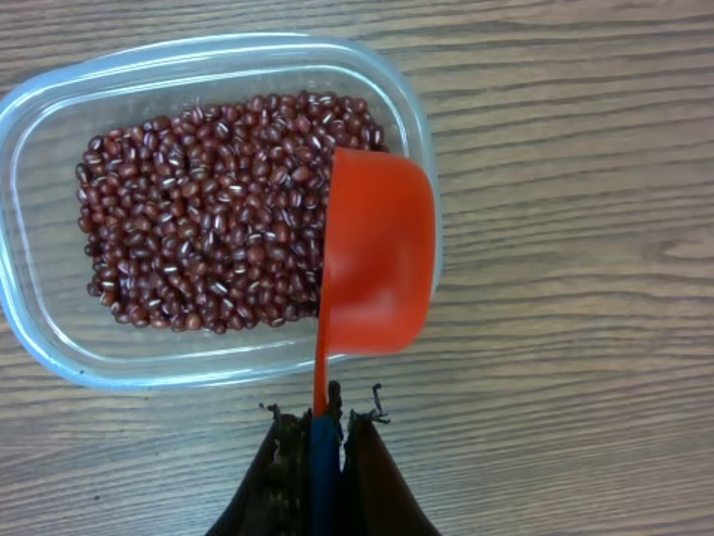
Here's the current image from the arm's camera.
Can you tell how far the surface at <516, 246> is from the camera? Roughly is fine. The depth of the surface at <516, 246> is 26 centimetres.
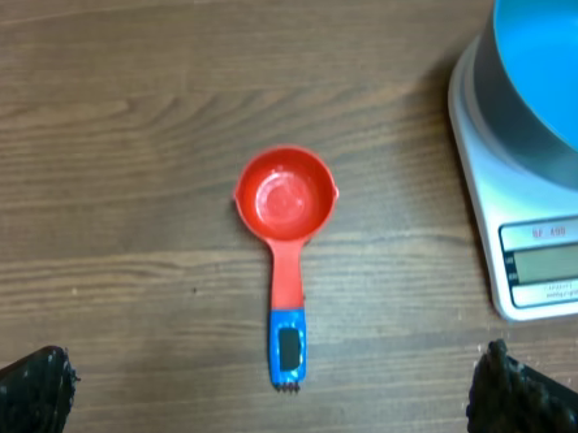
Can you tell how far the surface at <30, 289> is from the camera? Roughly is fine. The depth of the surface at <30, 289> is 28 centimetres.
